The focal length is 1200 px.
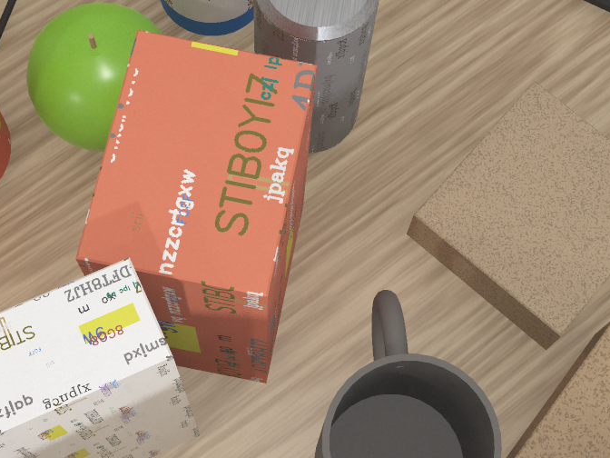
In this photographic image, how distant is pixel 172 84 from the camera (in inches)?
17.48

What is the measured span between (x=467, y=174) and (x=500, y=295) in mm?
61

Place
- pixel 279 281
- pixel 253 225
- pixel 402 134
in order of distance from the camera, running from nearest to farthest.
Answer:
1. pixel 253 225
2. pixel 279 281
3. pixel 402 134

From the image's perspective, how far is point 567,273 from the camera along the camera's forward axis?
1.857 feet

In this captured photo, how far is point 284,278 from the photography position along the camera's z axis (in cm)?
54.5

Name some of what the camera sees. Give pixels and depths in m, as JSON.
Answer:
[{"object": "can", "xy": [327, 46], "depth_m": 0.497}, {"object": "mug", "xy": [408, 403], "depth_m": 0.573}, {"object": "box", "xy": [205, 194], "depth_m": 0.431}]

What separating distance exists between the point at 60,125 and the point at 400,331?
0.624 feet

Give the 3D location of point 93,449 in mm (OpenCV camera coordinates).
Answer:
(-84, 88, 483)

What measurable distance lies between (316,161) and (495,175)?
9.3 cm

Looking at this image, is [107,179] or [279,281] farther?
[279,281]

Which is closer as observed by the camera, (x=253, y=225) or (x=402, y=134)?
(x=253, y=225)

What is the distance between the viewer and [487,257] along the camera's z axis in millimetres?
567

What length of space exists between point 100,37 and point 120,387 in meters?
0.21

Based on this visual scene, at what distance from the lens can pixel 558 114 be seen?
1.941 ft

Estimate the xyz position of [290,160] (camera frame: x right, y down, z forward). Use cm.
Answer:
(-0.5, -2.5, 43.6)

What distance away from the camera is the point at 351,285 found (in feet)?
1.95

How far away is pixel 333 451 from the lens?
1.853 ft

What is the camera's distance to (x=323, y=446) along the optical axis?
487 mm
